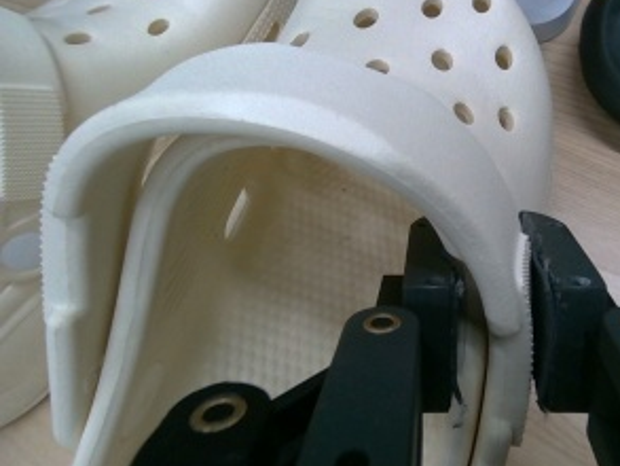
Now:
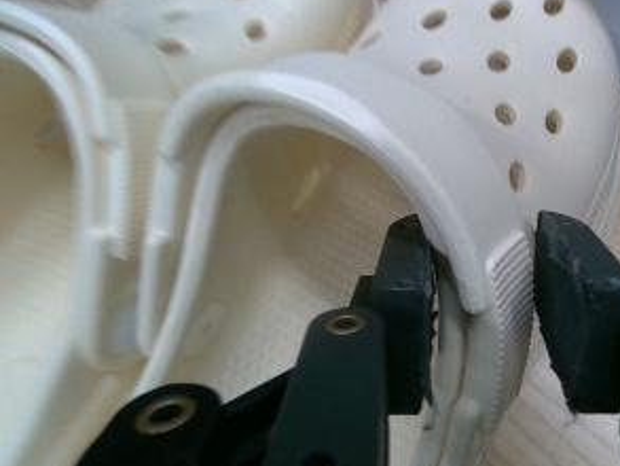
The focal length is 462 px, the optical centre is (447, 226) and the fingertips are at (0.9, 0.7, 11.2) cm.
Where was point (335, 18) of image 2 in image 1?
[245, 13]
